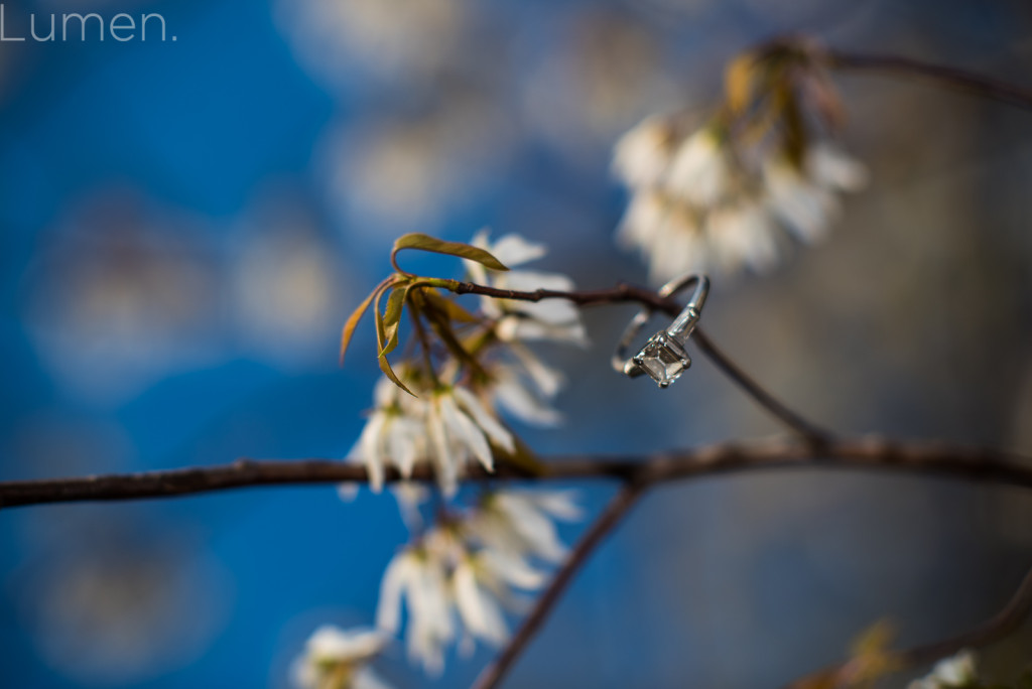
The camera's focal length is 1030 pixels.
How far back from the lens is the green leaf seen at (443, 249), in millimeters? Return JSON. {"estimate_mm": 148}
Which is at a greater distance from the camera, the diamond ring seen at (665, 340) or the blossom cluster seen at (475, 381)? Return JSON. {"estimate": "blossom cluster"}
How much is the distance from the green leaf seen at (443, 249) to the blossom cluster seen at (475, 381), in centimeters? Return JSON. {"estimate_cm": 3.7}
